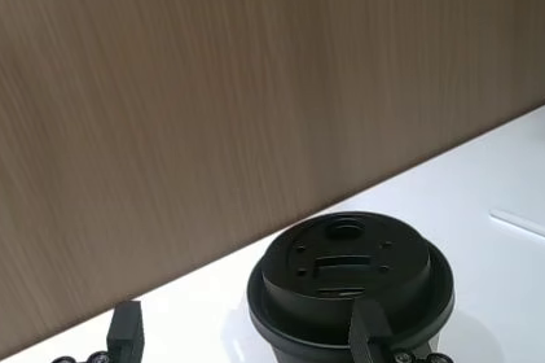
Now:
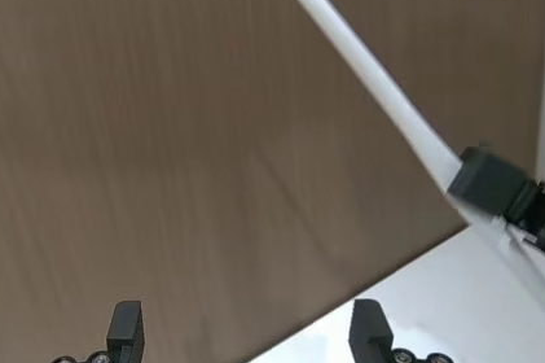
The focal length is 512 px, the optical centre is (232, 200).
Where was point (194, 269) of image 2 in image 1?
[265, 105]
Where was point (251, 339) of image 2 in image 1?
[327, 190]
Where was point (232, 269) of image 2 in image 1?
[306, 108]
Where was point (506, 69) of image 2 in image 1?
out of view
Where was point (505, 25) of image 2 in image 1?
out of view
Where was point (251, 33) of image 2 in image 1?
out of view
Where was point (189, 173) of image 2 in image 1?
out of view
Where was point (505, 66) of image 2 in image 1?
out of view
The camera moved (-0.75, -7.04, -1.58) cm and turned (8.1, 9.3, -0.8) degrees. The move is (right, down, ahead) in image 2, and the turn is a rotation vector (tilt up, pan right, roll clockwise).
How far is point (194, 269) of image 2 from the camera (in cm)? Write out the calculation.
Match in image 1: (265, 105)
Lens distortion: small
With the camera's turn undone = (265, 105) rotated by (-8.1, -9.3, 0.8) degrees = (182, 178)
Parallax in y = 178 - 269 = -91 px
Pixels from centre = 178 - 200 = -22 px
Depth = (focal length * move down - pixels from centre * move ahead) / parallax = (512 * (-7.04) - (-22) * (-1.58)) / (-91) = (-3604.48 - 34.76) / (-91) = -3639.24 / (-91) = 40.0 cm
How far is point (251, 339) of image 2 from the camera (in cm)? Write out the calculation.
Match in image 1: (327, 190)
Lens distortion: small
With the camera's turn undone = (327, 190) rotated by (-8.1, -9.3, 0.8) degrees = (243, 263)
Parallax in y = 263 - 339 = -76 px
Pixels from centre = 263 - 200 = 63 px
Depth = (focal length * move down - pixels from centre * move ahead) / parallax = (512 * (-7.04) - 63 * (-1.58)) / (-76) = (-3604.48 - (-99.54)) / (-76) = -3504.94 / (-76) = 46.1 cm
